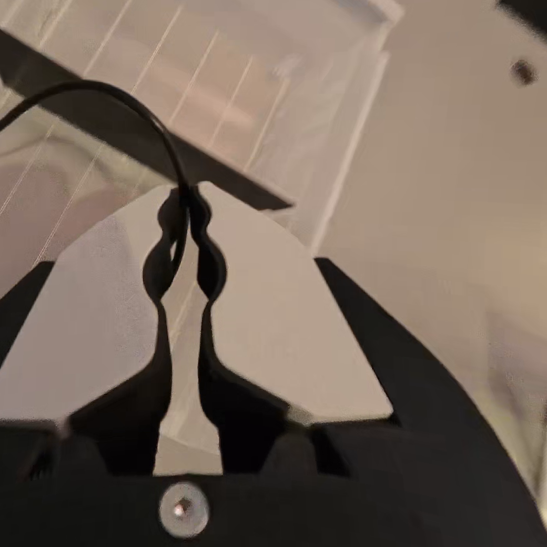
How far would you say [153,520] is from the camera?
52mm

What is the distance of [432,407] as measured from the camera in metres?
0.08

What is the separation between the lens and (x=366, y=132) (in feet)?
1.35

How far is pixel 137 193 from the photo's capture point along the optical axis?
28.5 cm

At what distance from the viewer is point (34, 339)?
72mm

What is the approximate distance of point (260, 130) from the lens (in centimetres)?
33.5

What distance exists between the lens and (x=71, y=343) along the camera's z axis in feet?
0.24
